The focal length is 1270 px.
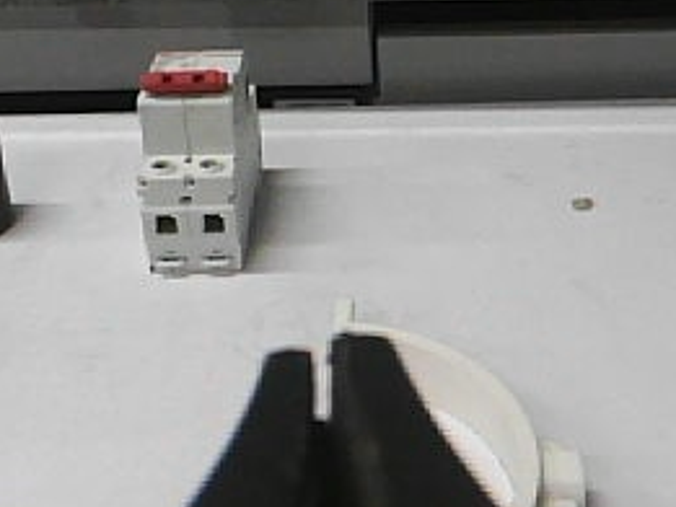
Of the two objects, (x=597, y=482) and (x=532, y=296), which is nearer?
(x=597, y=482)

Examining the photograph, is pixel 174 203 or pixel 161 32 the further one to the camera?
pixel 161 32

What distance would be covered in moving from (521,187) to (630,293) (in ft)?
0.27

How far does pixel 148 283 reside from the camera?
476mm

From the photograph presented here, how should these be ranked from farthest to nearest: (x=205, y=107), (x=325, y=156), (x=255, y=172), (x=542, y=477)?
(x=325, y=156) → (x=255, y=172) → (x=205, y=107) → (x=542, y=477)

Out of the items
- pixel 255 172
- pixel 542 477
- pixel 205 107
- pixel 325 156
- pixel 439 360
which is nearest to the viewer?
pixel 542 477

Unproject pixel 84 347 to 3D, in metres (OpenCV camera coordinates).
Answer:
(-0.087, 0.032, 0.445)

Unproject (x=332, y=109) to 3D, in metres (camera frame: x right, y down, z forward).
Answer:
(-0.002, -0.066, 0.588)

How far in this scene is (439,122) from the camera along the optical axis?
22.48 inches

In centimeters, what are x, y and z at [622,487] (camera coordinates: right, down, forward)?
(8.1, 6.6, 37.8)

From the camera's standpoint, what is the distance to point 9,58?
0.59 m

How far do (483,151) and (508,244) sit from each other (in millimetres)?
72

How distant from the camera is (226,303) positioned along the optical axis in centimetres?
46.3

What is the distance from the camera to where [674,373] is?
41.8cm

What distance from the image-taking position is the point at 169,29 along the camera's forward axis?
0.58 meters

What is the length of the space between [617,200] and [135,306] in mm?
193

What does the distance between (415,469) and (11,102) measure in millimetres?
543

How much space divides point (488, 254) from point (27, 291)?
0.17m

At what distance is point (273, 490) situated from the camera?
0.293 feet

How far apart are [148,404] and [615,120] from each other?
258 millimetres

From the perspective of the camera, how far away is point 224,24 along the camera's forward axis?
0.58 meters

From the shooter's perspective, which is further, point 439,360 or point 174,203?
point 174,203

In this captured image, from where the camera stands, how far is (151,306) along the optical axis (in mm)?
464
